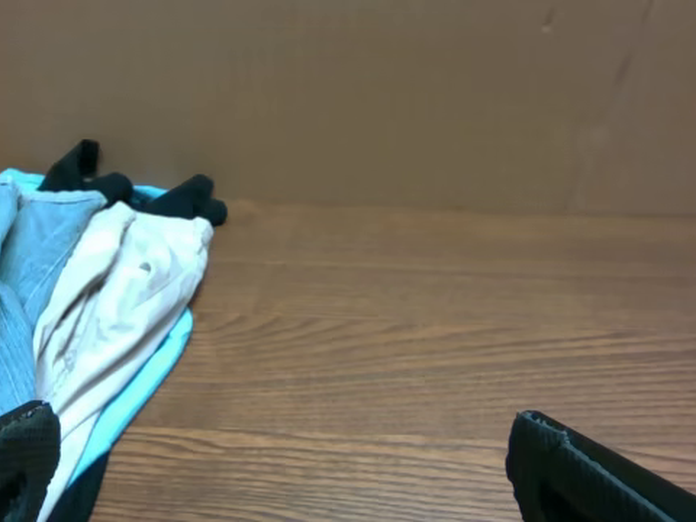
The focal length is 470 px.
**Question:** What's the depth to the black garment at x=87, y=485? Tell me briefly.
**Answer:** Its depth is about 25.8 cm.

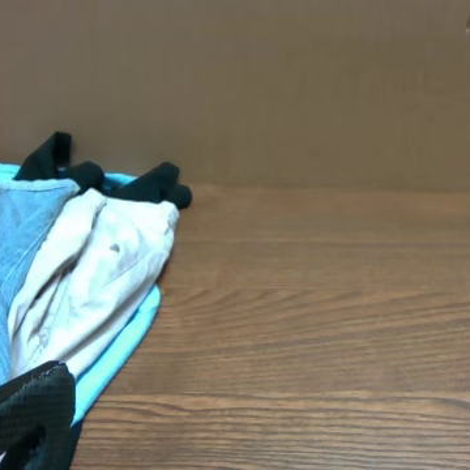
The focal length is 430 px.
**Question:** What's the depth to the sky-blue garment at x=90, y=384? Tell me briefly.
**Answer:** Its depth is about 28.9 cm.

